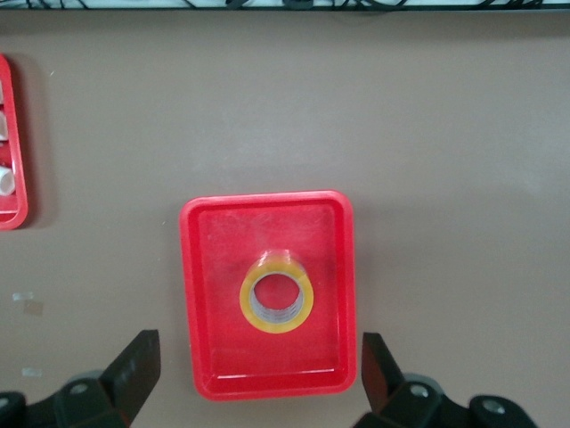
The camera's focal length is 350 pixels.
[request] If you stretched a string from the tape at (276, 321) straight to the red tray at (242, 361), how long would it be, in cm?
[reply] 11.6 centimetres
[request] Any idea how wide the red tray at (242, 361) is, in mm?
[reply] 264 millimetres
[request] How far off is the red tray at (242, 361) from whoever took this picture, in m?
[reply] 0.581 metres
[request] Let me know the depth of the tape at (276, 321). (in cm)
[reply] 52.8 centimetres
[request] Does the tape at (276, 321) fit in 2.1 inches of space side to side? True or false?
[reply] false
